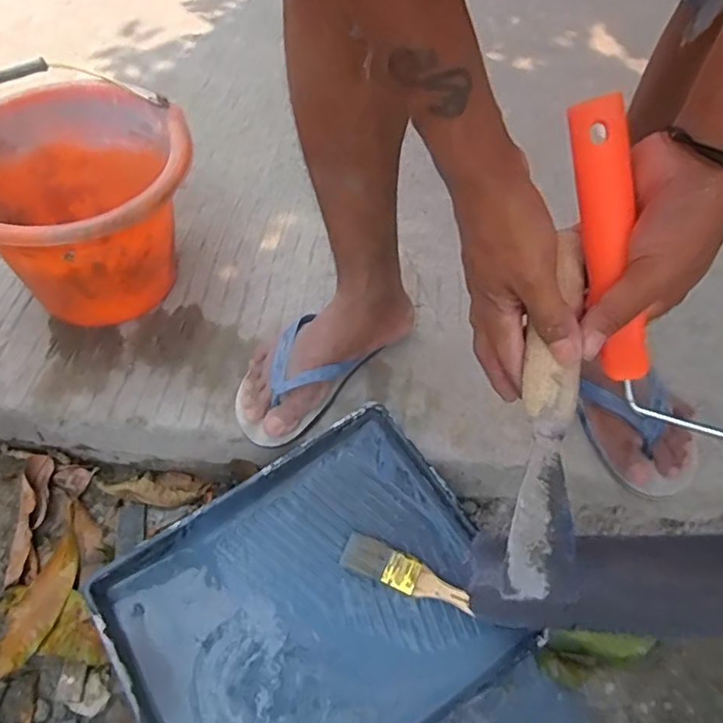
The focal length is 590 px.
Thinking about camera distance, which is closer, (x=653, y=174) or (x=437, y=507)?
(x=653, y=174)

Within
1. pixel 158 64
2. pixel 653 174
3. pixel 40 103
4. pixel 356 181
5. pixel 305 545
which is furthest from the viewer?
pixel 158 64

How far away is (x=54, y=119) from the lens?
2.290 ft

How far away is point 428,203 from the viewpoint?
893 mm

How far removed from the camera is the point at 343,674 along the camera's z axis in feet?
1.790

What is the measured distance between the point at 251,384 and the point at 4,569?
0.359 m

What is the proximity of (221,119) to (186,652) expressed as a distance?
0.870 metres

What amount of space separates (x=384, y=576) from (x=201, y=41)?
44.11 inches

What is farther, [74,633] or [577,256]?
[74,633]

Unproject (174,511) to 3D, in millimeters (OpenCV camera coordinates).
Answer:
(-225, 182, 683)

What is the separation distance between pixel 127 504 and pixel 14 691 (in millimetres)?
221

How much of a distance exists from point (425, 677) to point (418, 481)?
18.4 cm

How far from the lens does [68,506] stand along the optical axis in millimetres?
666

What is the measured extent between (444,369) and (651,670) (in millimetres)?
367

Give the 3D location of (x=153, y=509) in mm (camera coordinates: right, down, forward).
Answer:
(-250, 178, 677)

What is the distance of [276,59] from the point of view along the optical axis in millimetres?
1163

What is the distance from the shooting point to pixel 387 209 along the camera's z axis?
1.949 ft

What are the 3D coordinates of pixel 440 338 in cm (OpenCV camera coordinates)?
(9.4, -2.7, 73.8)

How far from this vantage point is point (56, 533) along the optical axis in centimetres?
65.8

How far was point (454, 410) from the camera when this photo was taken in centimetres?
67.0

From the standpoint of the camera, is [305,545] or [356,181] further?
[305,545]

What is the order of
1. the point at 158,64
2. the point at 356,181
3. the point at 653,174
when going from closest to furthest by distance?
the point at 653,174 → the point at 356,181 → the point at 158,64

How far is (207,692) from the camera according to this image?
1.717 ft
